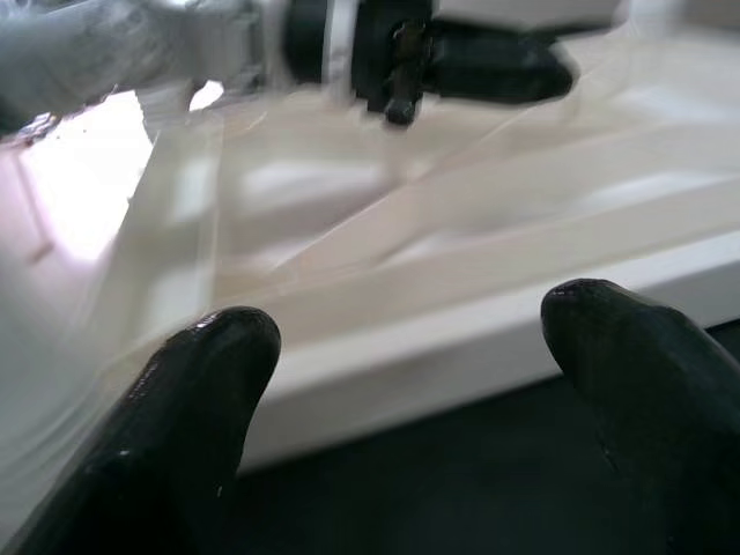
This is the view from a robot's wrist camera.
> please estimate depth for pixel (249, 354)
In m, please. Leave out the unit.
0.084
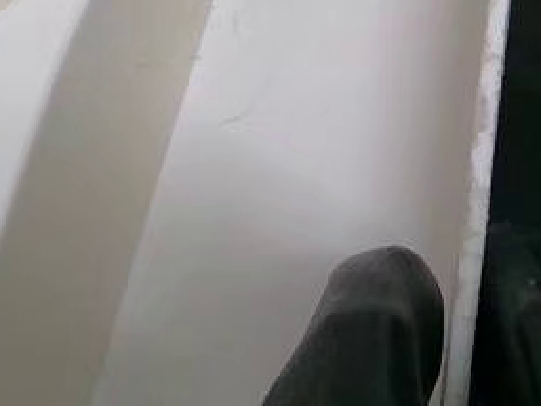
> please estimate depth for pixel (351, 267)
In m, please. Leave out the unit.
0.084
